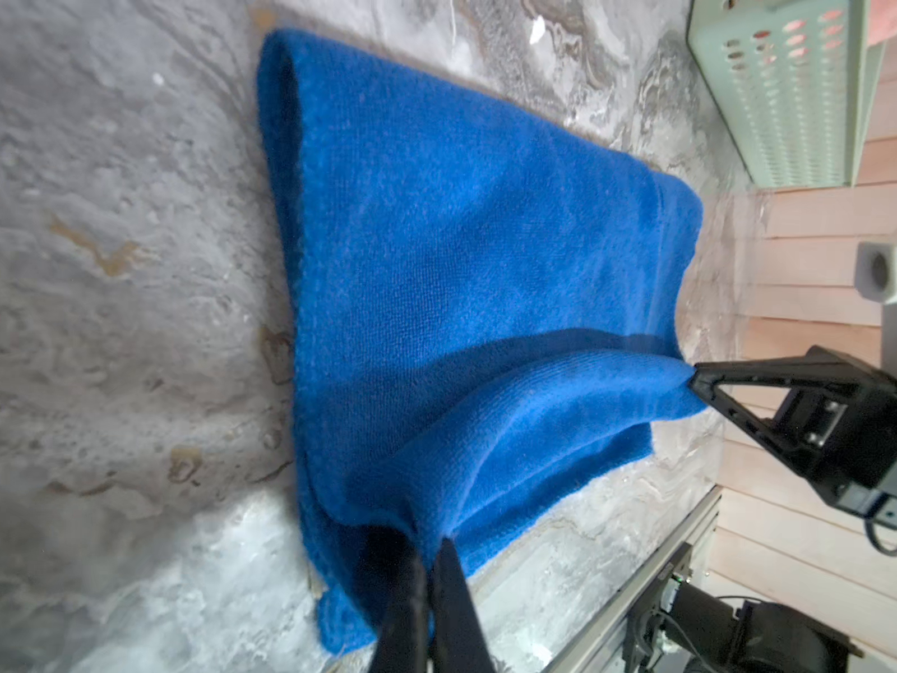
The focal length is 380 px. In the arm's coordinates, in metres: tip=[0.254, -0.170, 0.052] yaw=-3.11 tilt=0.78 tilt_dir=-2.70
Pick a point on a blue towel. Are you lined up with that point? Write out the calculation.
Blue towel: pixel (491, 248)
Where the gripper would land if lowered straight down: (383, 529)
Offset right in the picture ≈ 0.055 m
Offset up in the picture ≈ 0.074 m
Picture right, in the arm's axes = (cos(yaw), sin(yaw)) = (cos(-3.11), sin(-3.11)) = (-1.000, -0.032)
Picture up, in the arm's axes = (-sin(yaw), cos(yaw)) = (0.032, -1.000)
Move = offset right · picture right + offset up · picture up = 0.055 · (-1.000, -0.032) + 0.074 · (0.032, -1.000) = (-0.053, -0.076) m
Goal = tip + move = (0.254, -0.170) + (-0.053, -0.076) = (0.201, -0.246) m
Distance to move = √((-0.053)² + (-0.076)²) = 0.093 m
Lined up (within 0.02 m)? 0.093 ≥ 0.02, so no
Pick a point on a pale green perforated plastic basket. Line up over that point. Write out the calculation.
Pale green perforated plastic basket: pixel (790, 66)
Where the gripper would land if lowered straight down: (383, 529)
Offset right in the picture ≈ 0.311 m
Offset up in the picture ≈ 0.193 m
Picture right, in the arm's axes = (cos(yaw), sin(yaw)) = (cos(-3.11), sin(-3.11)) = (-1.000, -0.032)
Picture up, in the arm's axes = (-sin(yaw), cos(yaw)) = (0.032, -1.000)
Move = offset right · picture right + offset up · picture up = 0.311 · (-1.000, -0.032) + 0.193 · (0.032, -1.000) = (-0.305, -0.203) m
Goal = tip + move = (0.254, -0.170) + (-0.305, -0.203) = (-0.051, -0.373) m
Distance to move = √((-0.305)² + (-0.203)²) = 0.366 m
Lined up before moving (within 0.02 m)? 0.366 ≥ 0.02, so no
